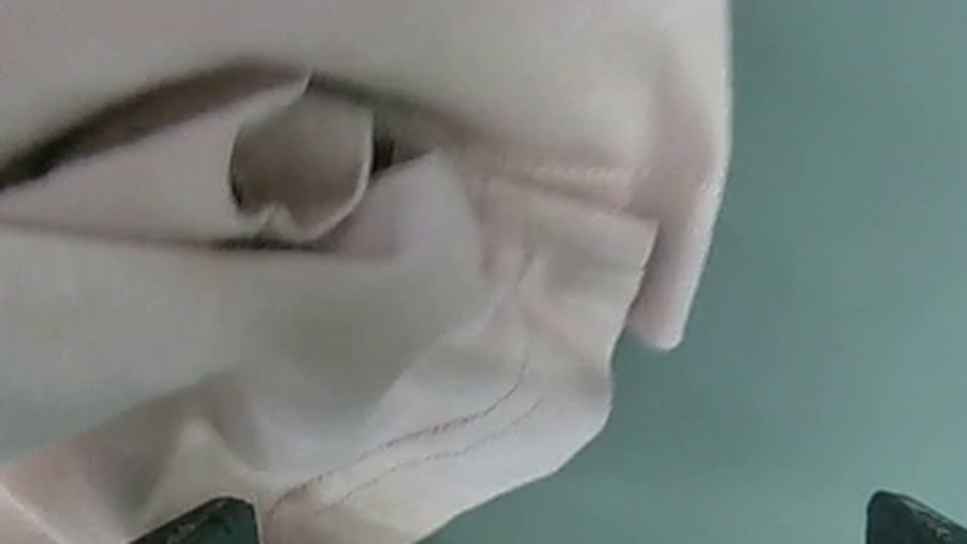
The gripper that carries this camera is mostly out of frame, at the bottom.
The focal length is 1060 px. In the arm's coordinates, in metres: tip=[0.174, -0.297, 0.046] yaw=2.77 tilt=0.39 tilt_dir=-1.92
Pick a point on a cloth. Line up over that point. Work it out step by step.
Cloth: pixel (172, 128)
Going straight down, the gripper lands at: (560, 431)
Gap right in the image ~ -0.048 m
Gap up in the image ~ 0.054 m
Image right, in the arm's axes = (cos(yaw), sin(yaw)) = (cos(2.77), sin(2.77)) = (-0.932, 0.363)
Image up, in the arm's axes = (-sin(yaw), cos(yaw)) = (-0.363, -0.932)
Move = gap right * image right + gap up * image up = -0.048 * (-0.932, 0.363) + 0.054 * (-0.363, -0.932) = (0.025, -0.068) m
New position = tip + move = (0.174, -0.297) + (0.025, -0.068) = (0.199, -0.365) m
Distance to move = sqrt(0.025**2 + (-0.068)**2) = 0.072 m
Lined up already (within 0.02 m)? 0.072 >= 0.02, so no
